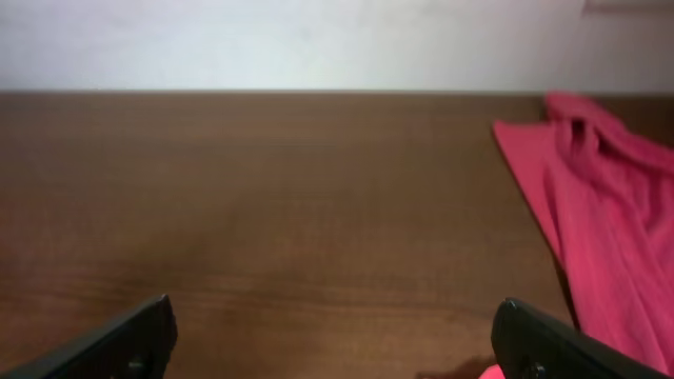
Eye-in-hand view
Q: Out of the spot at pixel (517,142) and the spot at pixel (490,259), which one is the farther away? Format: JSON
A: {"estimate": "spot at pixel (517,142)"}
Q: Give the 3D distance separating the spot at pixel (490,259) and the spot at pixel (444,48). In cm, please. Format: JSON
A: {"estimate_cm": 36.3}
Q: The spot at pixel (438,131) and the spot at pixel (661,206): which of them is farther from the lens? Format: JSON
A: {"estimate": "spot at pixel (438,131)"}
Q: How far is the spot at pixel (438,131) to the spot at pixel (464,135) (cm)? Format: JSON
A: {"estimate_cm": 3.8}
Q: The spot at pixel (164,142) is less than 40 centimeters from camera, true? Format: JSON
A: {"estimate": false}
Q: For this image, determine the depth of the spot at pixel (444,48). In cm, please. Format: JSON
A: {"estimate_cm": 55.1}
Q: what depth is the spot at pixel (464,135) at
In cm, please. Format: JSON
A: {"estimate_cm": 50.3}
